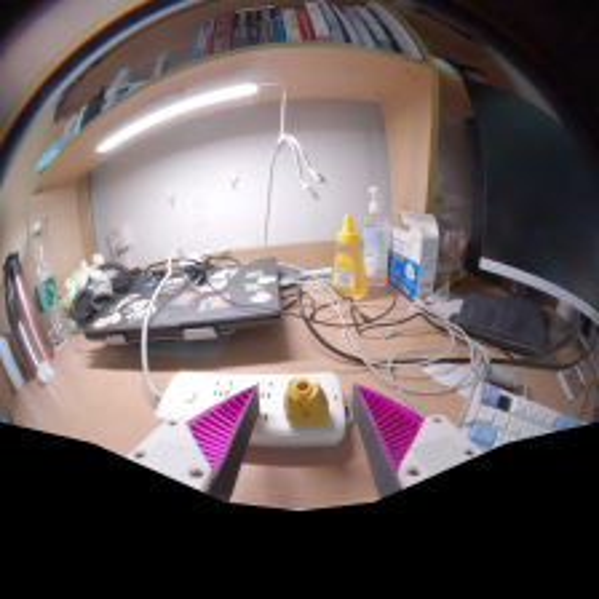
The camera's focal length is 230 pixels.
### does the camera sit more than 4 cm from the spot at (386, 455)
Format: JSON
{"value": true}

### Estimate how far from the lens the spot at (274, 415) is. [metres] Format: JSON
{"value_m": 0.18}

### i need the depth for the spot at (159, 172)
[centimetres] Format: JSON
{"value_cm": 55}

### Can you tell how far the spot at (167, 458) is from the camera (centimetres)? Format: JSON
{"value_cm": 6}

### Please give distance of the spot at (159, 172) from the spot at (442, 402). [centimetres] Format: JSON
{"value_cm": 86}

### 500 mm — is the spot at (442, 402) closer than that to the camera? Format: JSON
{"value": true}

